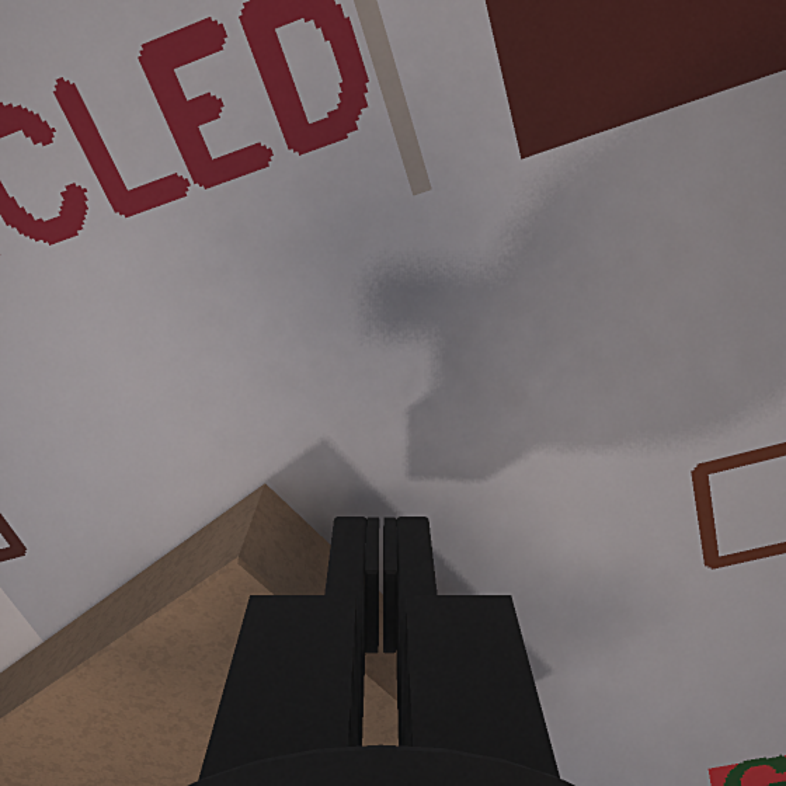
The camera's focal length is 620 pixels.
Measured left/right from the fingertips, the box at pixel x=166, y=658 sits 5 cm left.
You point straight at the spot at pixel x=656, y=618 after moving 7 cm right and 4 cm down.
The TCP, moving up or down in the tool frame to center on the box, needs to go 3 cm down.
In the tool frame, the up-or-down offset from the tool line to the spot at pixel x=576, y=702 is 8 cm down.
